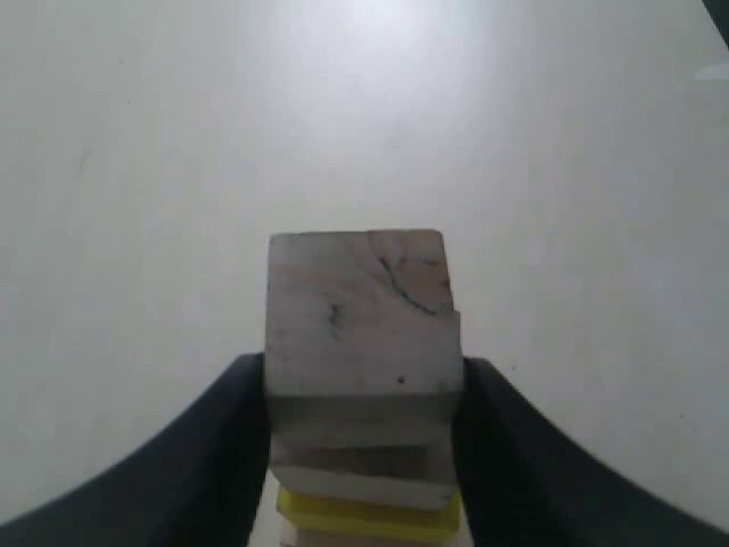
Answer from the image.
* **wrist frame vert delta from the tool axis to the large wood cube at (x=366, y=367):** 1.4 cm up
* **lateral move to align with the large wood cube at (x=366, y=367):** 0.1 cm left
